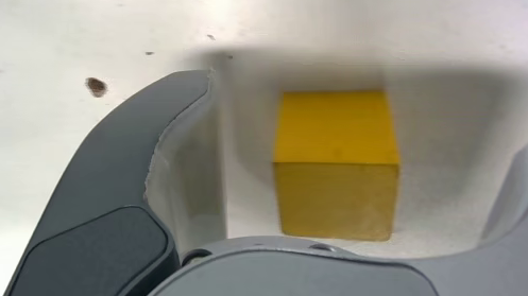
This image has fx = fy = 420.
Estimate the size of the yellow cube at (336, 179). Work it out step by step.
Real span ≈ 5.4 cm
Endpoints: (336, 92), (336, 238)
Span in the image = 238 - 92 = 146 px
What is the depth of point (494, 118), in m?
0.154
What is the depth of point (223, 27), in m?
0.155
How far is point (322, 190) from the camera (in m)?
0.141
